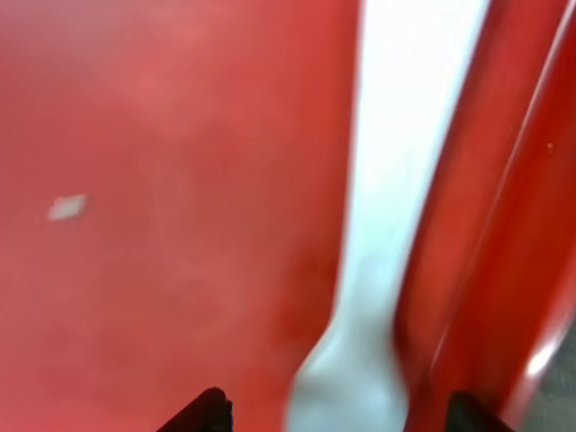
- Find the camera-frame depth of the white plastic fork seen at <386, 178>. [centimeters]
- About 8.8 cm from the camera.
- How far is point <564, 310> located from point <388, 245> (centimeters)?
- approx 3.9 cm
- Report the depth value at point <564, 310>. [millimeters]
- 92 mm from the camera.
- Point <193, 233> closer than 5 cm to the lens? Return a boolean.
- False
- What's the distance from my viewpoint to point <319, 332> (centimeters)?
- The camera is 10.6 cm from point <319, 332>.
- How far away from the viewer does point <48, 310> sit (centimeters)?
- Roughly 12.5 cm from the viewpoint.
